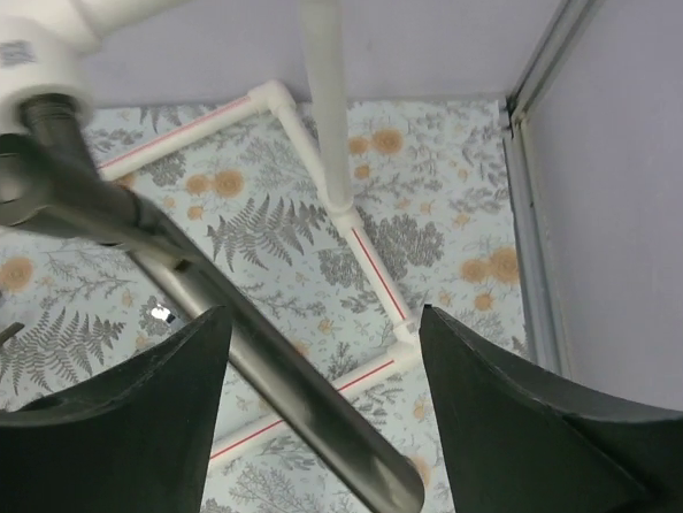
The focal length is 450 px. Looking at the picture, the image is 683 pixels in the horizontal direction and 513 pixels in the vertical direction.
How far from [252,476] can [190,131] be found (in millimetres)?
428

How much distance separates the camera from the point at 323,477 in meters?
0.478

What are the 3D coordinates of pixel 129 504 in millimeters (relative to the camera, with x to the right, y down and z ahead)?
(-36, 42, 74)

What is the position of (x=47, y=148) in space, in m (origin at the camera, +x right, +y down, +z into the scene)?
(-0.092, -0.034, 0.139)

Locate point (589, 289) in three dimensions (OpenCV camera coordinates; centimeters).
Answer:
(27.7, 3.7, 50.7)

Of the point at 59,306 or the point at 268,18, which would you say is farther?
the point at 59,306

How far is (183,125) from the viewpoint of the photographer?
581mm

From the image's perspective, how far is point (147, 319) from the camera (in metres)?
0.533

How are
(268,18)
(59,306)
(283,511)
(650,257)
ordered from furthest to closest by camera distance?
1. (59,306)
2. (268,18)
3. (283,511)
4. (650,257)

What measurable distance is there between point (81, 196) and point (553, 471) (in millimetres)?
154

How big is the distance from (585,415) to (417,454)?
46.6 centimetres

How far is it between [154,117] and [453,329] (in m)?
0.613

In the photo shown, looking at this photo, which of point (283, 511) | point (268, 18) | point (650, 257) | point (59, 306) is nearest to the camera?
point (650, 257)

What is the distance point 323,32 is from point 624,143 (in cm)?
33.5

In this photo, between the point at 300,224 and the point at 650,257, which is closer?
the point at 650,257

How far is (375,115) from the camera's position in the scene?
2.005 ft

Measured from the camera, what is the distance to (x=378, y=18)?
50.7cm

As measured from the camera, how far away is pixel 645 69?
15.89 inches

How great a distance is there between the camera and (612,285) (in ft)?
1.522

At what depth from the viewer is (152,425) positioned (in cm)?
8.4

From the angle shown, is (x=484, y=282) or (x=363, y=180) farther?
(x=363, y=180)

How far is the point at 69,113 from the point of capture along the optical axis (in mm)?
176

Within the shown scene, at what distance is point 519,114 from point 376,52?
0.225 meters
